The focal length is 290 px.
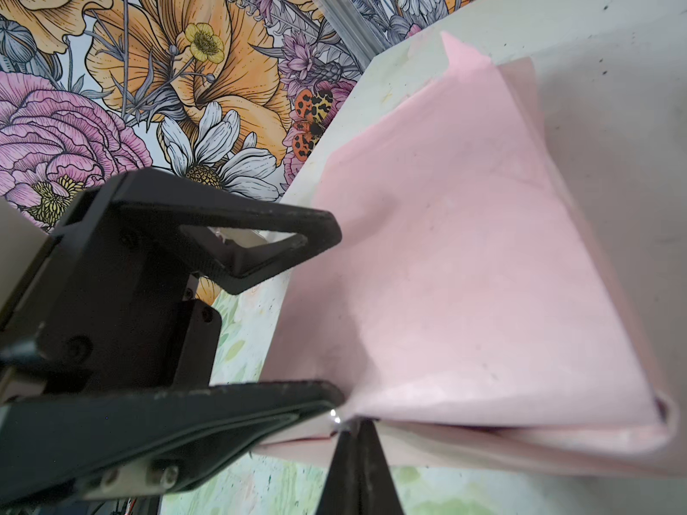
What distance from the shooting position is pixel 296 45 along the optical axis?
0.620m

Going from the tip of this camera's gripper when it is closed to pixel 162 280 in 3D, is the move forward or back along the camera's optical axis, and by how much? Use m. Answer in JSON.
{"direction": "forward", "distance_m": 0.039}

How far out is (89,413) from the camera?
0.071 meters

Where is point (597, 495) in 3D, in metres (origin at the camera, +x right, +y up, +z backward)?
(0.088, -0.076, -0.091)

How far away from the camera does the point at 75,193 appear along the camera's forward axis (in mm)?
559

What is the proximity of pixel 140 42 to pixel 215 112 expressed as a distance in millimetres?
140

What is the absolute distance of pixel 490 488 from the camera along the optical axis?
0.114 metres

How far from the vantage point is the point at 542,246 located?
67mm

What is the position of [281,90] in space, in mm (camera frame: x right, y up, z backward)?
(-128, 328, -634)

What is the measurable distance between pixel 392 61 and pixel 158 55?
0.414 m

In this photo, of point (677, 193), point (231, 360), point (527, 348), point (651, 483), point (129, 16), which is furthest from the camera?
point (129, 16)

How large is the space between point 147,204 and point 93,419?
0.224 feet

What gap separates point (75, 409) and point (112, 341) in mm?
32

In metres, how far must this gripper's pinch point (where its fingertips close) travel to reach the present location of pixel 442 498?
0.073

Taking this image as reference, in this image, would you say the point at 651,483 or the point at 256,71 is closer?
the point at 651,483

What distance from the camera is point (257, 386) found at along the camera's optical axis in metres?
0.076

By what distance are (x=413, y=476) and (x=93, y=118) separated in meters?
0.702

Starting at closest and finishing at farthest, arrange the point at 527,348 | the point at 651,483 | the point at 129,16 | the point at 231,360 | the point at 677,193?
the point at 527,348, the point at 651,483, the point at 677,193, the point at 231,360, the point at 129,16

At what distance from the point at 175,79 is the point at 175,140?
10.1 cm

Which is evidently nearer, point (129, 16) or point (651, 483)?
point (651, 483)

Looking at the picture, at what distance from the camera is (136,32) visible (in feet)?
1.745

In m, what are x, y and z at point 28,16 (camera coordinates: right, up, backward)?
(-0.476, 0.342, -0.485)

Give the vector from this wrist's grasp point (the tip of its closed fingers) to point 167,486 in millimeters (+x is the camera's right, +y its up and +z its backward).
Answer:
(-63, -17, -5)

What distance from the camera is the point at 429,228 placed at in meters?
0.098

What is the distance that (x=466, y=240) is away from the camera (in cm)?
8.3

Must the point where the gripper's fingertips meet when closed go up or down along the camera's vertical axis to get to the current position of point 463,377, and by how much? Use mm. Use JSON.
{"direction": "up", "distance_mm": 27}

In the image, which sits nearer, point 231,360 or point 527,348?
point 527,348
